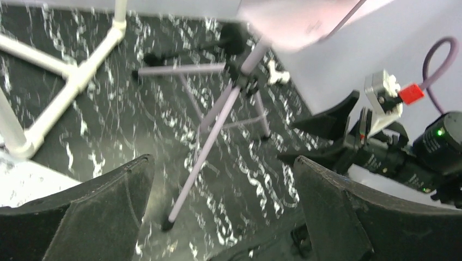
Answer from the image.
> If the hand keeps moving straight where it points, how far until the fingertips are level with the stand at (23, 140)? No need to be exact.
15 cm
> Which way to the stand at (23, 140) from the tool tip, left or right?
left
